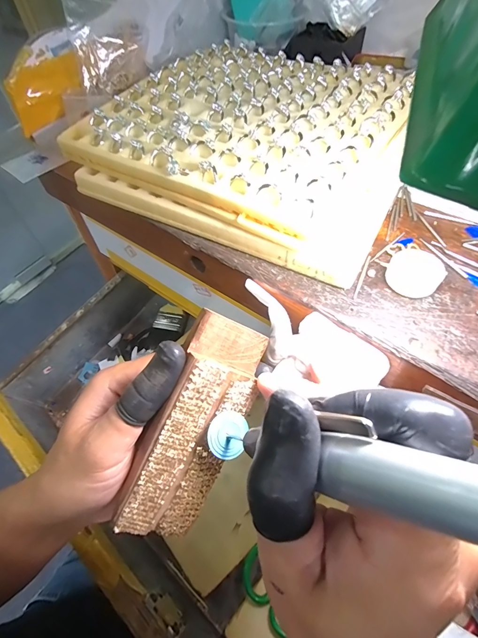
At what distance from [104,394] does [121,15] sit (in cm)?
40.3

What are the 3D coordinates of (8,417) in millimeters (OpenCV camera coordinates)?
(-271, 116, 380)

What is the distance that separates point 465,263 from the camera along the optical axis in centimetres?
22.6

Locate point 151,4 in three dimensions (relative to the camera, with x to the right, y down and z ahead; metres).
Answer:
(-0.098, -0.354, 0.363)

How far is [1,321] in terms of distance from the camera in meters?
1.353

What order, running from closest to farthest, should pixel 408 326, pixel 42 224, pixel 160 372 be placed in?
pixel 160 372
pixel 408 326
pixel 42 224

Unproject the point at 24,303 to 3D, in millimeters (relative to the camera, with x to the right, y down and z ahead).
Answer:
(-942, -67, 1415)

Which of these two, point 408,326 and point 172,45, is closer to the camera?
point 408,326

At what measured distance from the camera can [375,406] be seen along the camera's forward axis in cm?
10.8

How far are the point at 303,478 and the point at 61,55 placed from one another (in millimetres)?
433

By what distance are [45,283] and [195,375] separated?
155.6 centimetres

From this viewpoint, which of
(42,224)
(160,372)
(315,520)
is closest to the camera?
(315,520)

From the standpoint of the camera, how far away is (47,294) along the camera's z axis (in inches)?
56.76

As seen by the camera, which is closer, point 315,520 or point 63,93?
point 315,520

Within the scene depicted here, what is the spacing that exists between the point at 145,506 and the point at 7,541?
0.109 m

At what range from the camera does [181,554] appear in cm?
34.9

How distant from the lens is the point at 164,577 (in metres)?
0.341

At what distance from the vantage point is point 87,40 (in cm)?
32.7

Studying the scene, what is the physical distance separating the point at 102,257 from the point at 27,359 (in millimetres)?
167

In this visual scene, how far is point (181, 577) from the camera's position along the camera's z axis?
14.12 inches

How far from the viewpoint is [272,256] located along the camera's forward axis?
23.3 centimetres

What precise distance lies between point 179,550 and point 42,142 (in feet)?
1.535

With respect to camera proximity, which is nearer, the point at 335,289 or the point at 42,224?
the point at 335,289
